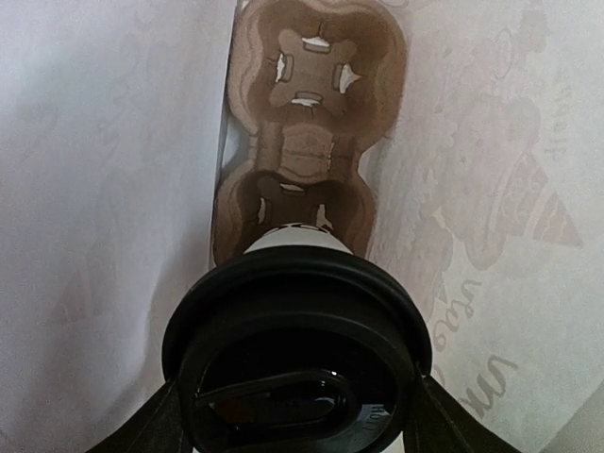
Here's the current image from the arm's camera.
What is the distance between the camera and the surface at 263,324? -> 2.9 inches
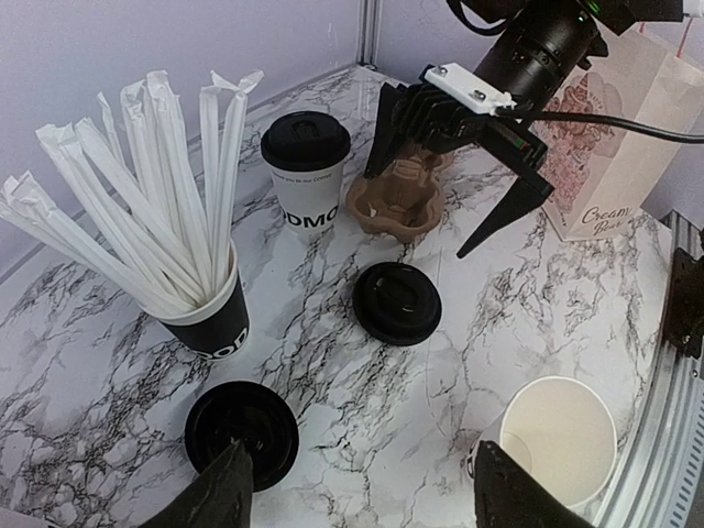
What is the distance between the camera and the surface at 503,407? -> 12.2 inches
